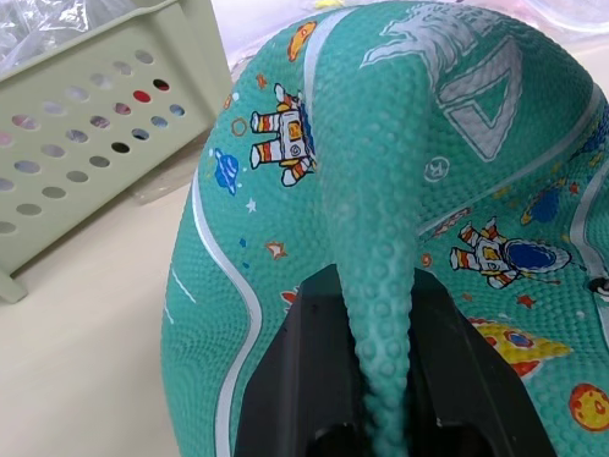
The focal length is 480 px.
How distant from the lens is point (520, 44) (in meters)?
0.11

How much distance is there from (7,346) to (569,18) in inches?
19.76

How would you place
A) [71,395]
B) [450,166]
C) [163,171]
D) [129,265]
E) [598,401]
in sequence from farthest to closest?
[163,171] → [129,265] → [71,395] → [450,166] → [598,401]

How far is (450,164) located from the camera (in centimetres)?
10.9

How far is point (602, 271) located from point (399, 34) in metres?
0.08

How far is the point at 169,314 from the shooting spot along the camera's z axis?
145 mm

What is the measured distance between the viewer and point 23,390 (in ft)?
0.77

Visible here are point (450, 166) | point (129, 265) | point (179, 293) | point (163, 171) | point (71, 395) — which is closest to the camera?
point (450, 166)

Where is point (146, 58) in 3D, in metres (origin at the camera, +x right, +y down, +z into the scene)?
(-0.103, -0.110, 0.316)

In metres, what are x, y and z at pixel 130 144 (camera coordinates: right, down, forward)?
(-0.115, -0.055, 0.322)

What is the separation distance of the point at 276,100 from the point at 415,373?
7.5 cm

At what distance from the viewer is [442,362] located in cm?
6.0

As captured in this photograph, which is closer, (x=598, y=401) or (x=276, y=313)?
(x=598, y=401)

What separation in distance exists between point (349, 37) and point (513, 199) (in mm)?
70

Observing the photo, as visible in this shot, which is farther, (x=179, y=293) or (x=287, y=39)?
(x=179, y=293)

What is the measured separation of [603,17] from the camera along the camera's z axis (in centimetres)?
42.8

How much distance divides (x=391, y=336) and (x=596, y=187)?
4.36 inches

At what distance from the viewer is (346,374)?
0.06m

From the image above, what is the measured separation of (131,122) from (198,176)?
0.683 feet

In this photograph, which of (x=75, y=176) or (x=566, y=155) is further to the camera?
(x=75, y=176)

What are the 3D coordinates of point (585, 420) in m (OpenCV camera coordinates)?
(0.050, 0.034, 0.084)

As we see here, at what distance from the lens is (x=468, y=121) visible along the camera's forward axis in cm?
10.5

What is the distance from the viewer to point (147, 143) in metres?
0.33
